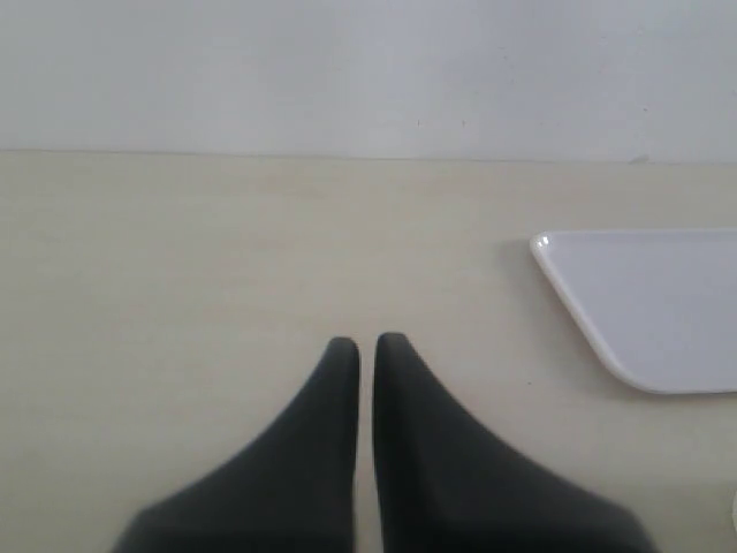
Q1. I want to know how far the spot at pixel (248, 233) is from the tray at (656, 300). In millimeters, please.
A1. Estimated: 347 millimeters.

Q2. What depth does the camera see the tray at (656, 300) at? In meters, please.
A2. Approximately 0.446 meters.

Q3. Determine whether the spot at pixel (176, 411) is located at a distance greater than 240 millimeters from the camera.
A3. Yes.

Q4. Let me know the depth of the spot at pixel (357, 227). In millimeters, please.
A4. Close to 534 millimeters.

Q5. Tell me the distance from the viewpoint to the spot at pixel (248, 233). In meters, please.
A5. I'd say 0.519 meters.

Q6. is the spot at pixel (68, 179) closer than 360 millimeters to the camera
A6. No.

